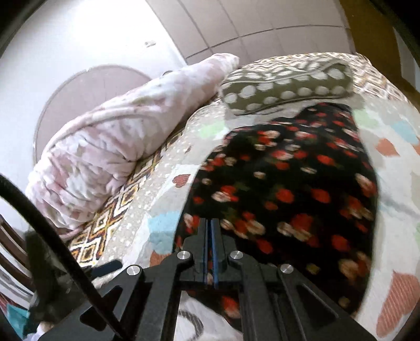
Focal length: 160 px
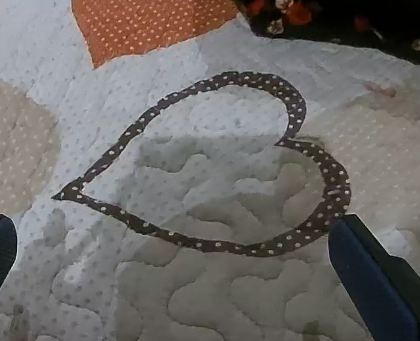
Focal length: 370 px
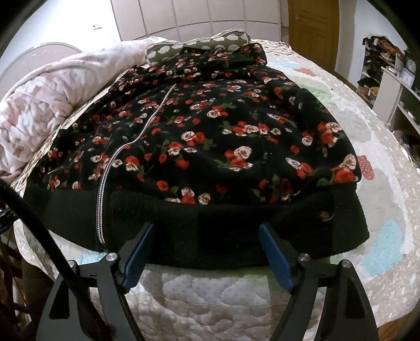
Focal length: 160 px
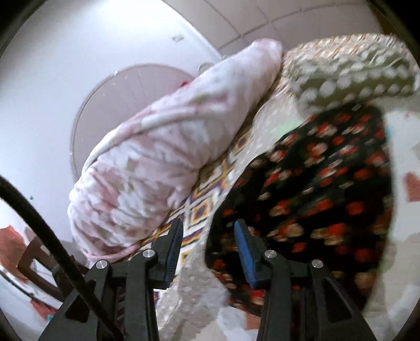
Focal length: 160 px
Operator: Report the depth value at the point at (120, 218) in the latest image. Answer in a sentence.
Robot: Its depth is about 42.9 cm.
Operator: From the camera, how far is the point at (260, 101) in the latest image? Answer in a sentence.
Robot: Its depth is about 56.9 cm.
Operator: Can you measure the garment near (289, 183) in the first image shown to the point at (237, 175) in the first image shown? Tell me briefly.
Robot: About 6.1 cm.
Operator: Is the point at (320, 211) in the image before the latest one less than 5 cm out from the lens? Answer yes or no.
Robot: No
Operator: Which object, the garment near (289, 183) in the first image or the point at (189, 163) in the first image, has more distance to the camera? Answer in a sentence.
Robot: The point at (189, 163) in the first image is further away.
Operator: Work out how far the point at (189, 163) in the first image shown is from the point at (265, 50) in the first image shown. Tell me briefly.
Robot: approx 185.9 cm
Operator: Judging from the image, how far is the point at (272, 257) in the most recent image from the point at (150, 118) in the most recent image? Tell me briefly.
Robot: Best guess: 40.1 cm.
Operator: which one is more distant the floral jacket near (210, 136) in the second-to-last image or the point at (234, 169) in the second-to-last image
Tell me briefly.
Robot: Farther: the floral jacket near (210, 136) in the second-to-last image
